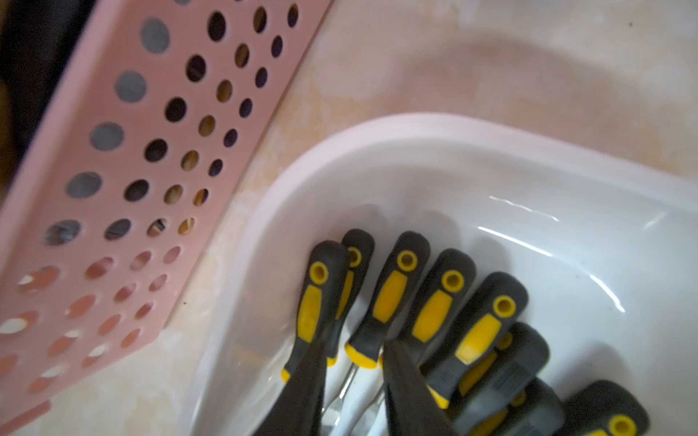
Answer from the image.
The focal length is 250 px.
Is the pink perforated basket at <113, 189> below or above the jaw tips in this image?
above
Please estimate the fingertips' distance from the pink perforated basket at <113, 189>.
9.6 cm
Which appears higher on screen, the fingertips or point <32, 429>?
the fingertips
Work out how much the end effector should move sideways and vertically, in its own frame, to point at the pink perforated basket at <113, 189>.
7.4 cm left, 6.1 cm up
